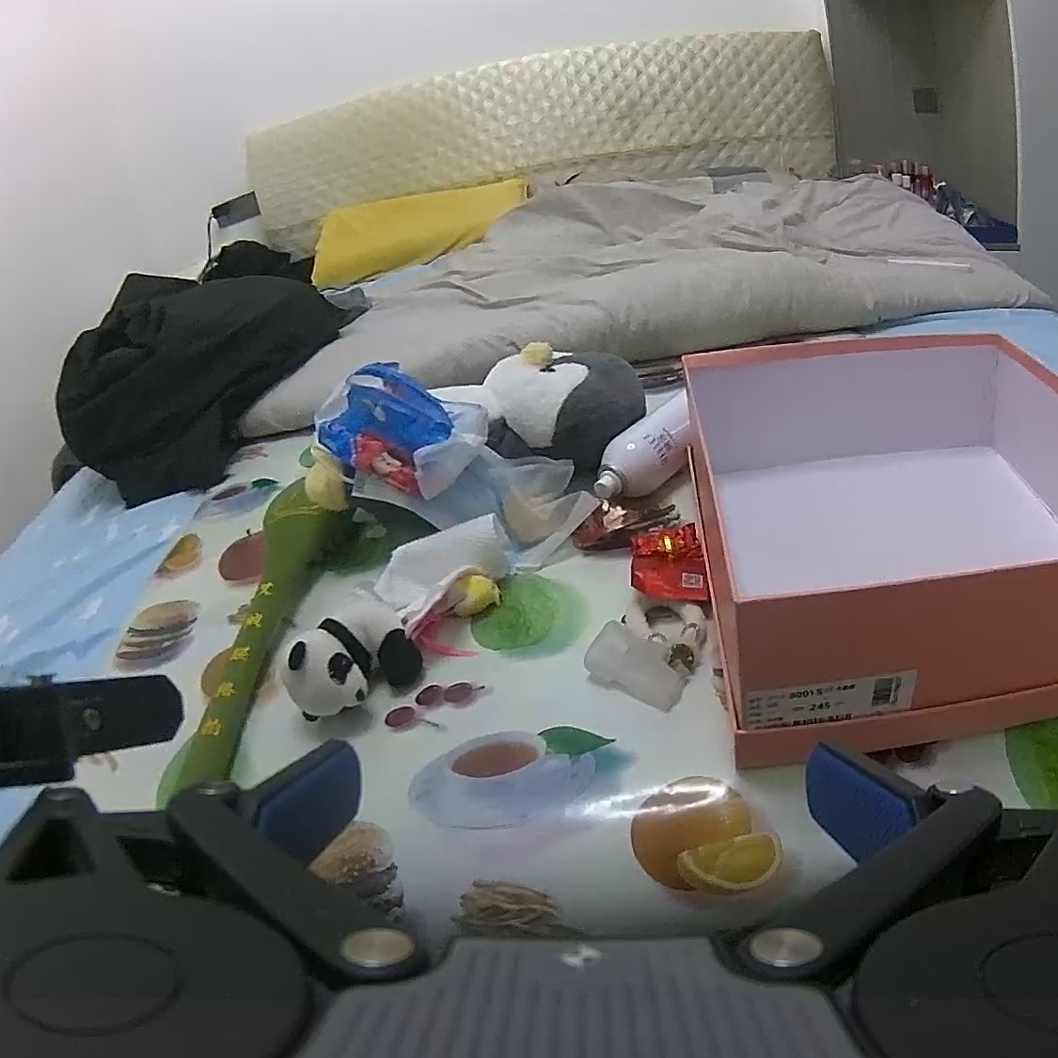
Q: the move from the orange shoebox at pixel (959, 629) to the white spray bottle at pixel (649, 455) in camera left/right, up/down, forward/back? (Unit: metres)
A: 0.130m to the left, 0.134m up, 0.297m forward
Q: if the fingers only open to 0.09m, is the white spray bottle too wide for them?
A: Nope
